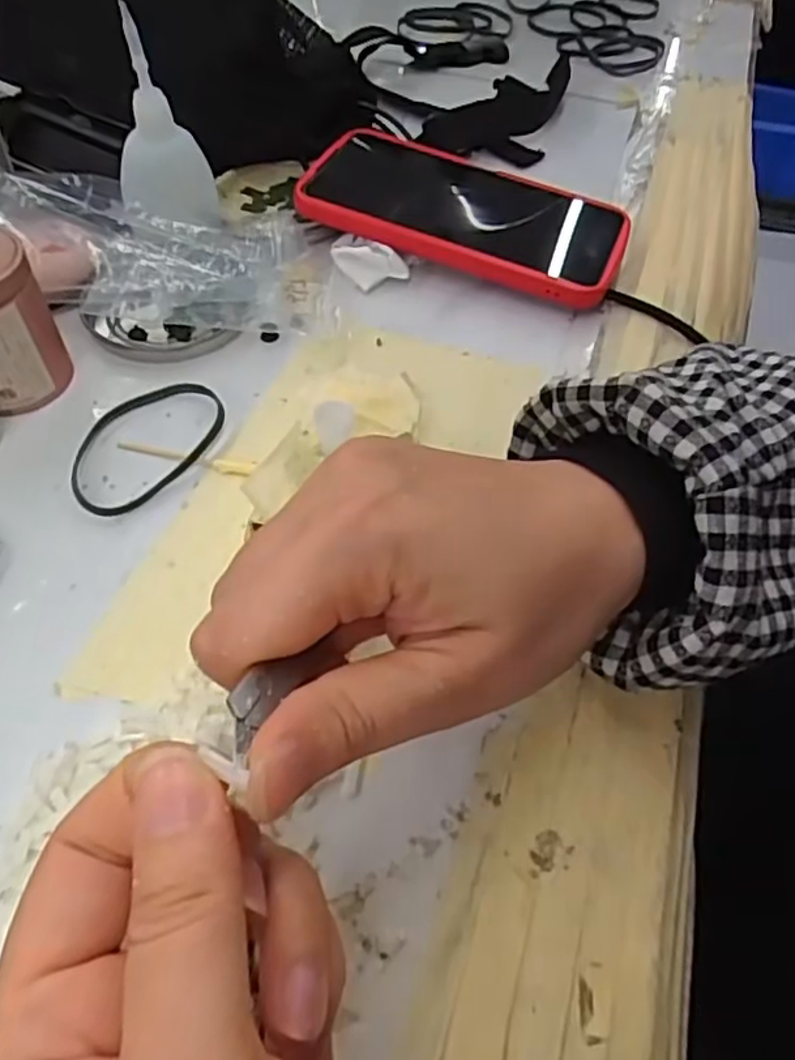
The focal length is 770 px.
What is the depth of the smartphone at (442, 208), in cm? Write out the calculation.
Edges: (309, 168), (620, 265)
Real span parallel to the image plane ≈ 17.3 cm
Span in pixels = √((620 - 309)² + (265 - 168)²) = 326 px
Depth = focal length × real span / span in pixels = 770 × 17.3 / 326 = 40.9 cm
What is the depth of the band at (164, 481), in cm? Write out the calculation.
Edges: (74, 498), (212, 390)
Real span parallel to the image plane ≈ 7.1 cm
Span in pixels = √((212 - 74)² + (498 - 390)²) = 175 px
Depth = focal length × real span / span in pixels = 770 × 7.1 / 175 = 31.2 cm
